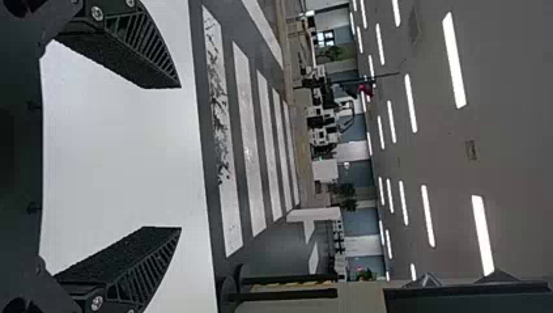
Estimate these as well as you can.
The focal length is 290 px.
(1) For this image, determine the depth of pixel (283, 214). Measure in meters. Leave out the unit.
Solution: 4.65
(2) What's the z-distance of pixel (418, 97) from the camera? Measure in meters. Leave out the unit.
Solution: 5.60
(3) Camera-wise, pixel (460, 261) or pixel (249, 174), which is closer?
Solution: pixel (249, 174)
(4) What's the z-distance of pixel (353, 204) from the camera? Measure in meters. Leave out the unit.
Solution: 14.06
(5) Is it the case that pixel (426, 276) is closer to the camera than pixel (217, 254)? Reply YES or NO.
Solution: YES
